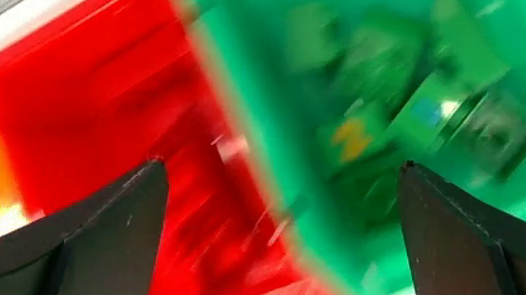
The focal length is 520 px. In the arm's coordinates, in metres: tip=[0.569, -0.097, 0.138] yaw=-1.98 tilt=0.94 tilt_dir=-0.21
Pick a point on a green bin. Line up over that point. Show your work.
Green bin: pixel (245, 77)
Where the gripper would land: (334, 156)
Gap right in the picture: about -0.027 m
Gap up in the picture: about 0.033 m
Picture right, in the arm's axes = (cos(yaw), sin(yaw)) = (cos(-1.98), sin(-1.98)) = (-0.398, -0.917)
Picture up, in the arm's axes = (-sin(yaw), cos(yaw)) = (0.917, -0.398)
Move = gap right * picture right + gap up * picture up = -0.027 * (-0.398, -0.917) + 0.033 * (0.917, -0.398) = (0.041, 0.012) m
Target = tip + move = (0.569, -0.097) + (0.041, 0.012) = (0.610, -0.085) m
Distance to move = sqrt(0.041^2 + 0.012^2) = 0.043 m
Lined up before moving (within 0.02 m)? 0.043 >= 0.02, so no
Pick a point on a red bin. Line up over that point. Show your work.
Red bin: pixel (62, 77)
Where the gripper would land: (334, 156)
Gap right in the picture: about -0.147 m
Gap up in the picture: about 0.041 m
Picture right, in the arm's axes = (cos(yaw), sin(yaw)) = (cos(-1.98), sin(-1.98)) = (-0.398, -0.917)
Picture up, in the arm's axes = (-sin(yaw), cos(yaw)) = (0.917, -0.398)
Move = gap right * picture right + gap up * picture up = -0.147 * (-0.398, -0.917) + 0.041 * (0.917, -0.398) = (0.096, 0.118) m
Target = tip + move = (0.569, -0.097) + (0.096, 0.118) = (0.665, 0.021) m
Distance to move = sqrt(0.096^2 + 0.118^2) = 0.152 m
Lined up before moving (within 0.02 m)? 0.152 >= 0.02, so no
